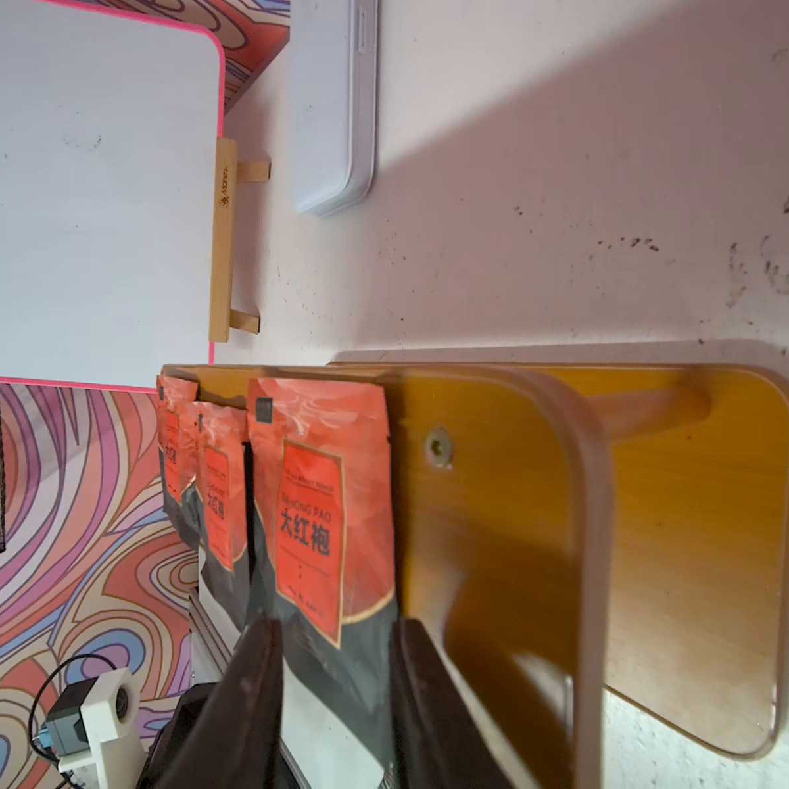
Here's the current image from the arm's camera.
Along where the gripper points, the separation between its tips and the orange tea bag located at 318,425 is 5 centimetres.
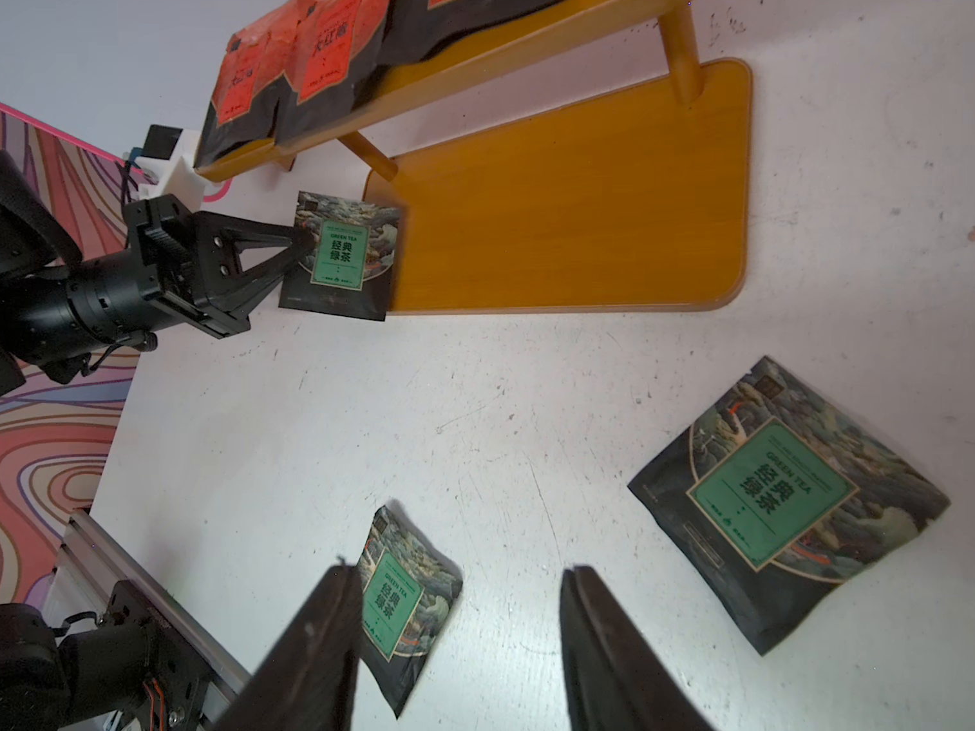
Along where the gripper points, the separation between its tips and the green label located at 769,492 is 8 centimetres.
